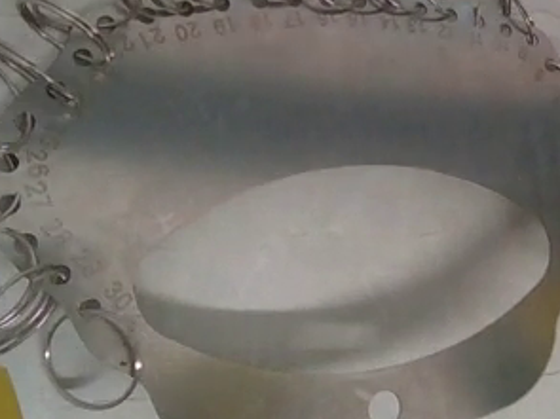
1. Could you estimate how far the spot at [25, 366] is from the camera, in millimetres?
About 176 mm
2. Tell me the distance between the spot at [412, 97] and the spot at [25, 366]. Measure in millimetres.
About 121 mm
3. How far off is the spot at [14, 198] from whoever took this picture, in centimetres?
About 17.4 cm
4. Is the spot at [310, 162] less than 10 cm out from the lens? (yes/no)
No
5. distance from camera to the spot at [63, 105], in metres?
About 0.177 m
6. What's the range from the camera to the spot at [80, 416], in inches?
About 7.1 in
